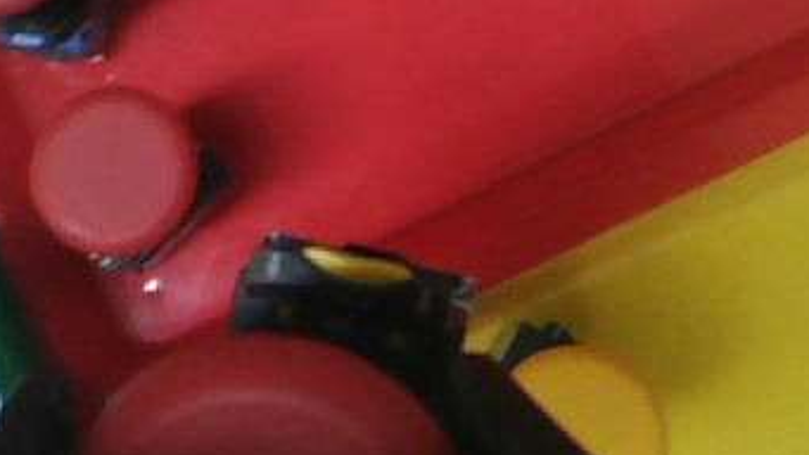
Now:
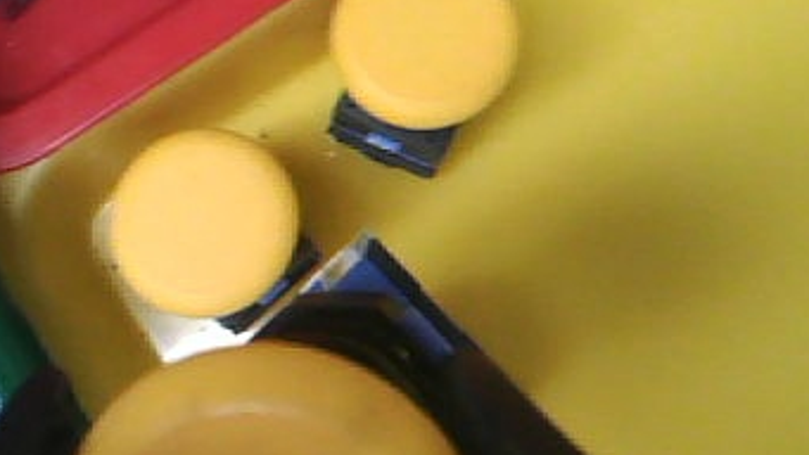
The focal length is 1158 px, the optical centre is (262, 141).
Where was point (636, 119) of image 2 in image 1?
[747, 442]
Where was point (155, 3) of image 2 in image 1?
hidden
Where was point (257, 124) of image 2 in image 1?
hidden
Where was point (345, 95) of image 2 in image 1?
hidden
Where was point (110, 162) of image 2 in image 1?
hidden
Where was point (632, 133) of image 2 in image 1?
out of view
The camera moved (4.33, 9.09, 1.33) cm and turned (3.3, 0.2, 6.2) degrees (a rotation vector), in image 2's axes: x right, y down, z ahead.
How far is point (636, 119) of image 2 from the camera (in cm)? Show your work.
Same point in image 1: (747, 442)
Lens distortion: small
Without the rotation = (747, 442) rotated by (-3.3, -0.2, -6.2) degrees = (783, 459)
Shift in y = 459 - 119 = 340 px
Pixels from centre = 459 - 141 = 318 px
Depth = (focal length · move down - pixels from centre · move ahead) / shift = (1158 · 9.09 - 318 · 1.33) / 340 = (10526.22 - 422.94) / 340 = 10103.28 / 340 = 29.7 cm
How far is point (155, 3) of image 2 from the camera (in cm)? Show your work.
Same point in image 1: hidden, so can't triangulate
Depth ≈ 31.6 cm
